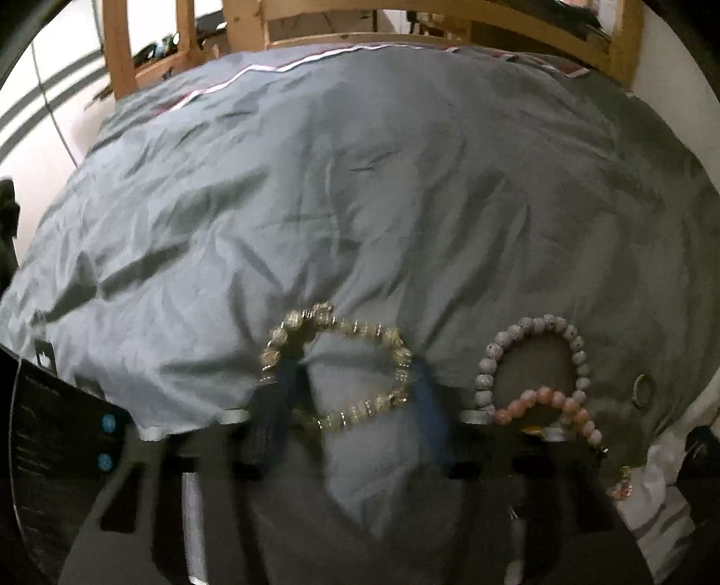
From the camera, how far is the point at (511, 279)? (in centimeters) 13.2
Which is at a greater distance from the camera, the point at (222, 286) or the point at (515, 110)? point at (515, 110)
is the point at (516, 101) behind the point at (473, 344) depth-wise Yes
What's the length of the vector from the point at (222, 286) to the point at (516, 101)? (in centimeters) 33.8
From the camera, how far is the point at (577, 248)? (in centimeters) 13.8
distance camera the point at (567, 325)
(in centimeters) 11.7
Calculate the distance from the point at (511, 279) to the point at (577, 248). (in centimeters) 6.6
